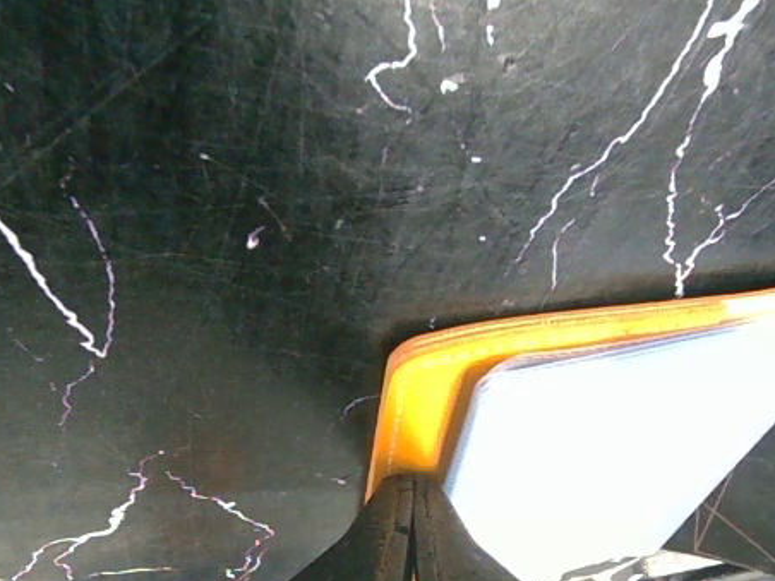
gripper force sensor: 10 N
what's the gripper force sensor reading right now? the gripper force sensor reads 10 N.
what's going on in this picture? a dark gripper is reaching toward a flat orange-yellow item with a white, round-cornered piece on it, on a black surface with white marble-like veins.
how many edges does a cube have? a cube has 12 edges.
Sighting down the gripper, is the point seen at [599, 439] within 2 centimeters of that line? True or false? False.
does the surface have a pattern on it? yes, it does
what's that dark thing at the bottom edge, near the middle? the tip of the gripper
